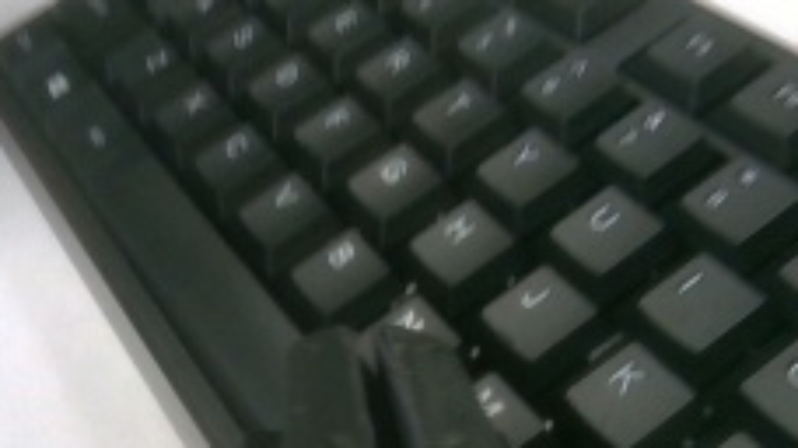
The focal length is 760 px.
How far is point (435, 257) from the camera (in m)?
0.13
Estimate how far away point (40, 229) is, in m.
0.18
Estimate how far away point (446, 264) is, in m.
0.13
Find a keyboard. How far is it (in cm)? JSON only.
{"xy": [372, 124], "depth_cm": 15.0}
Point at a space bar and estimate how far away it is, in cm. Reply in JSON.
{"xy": [229, 320], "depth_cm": 13.6}
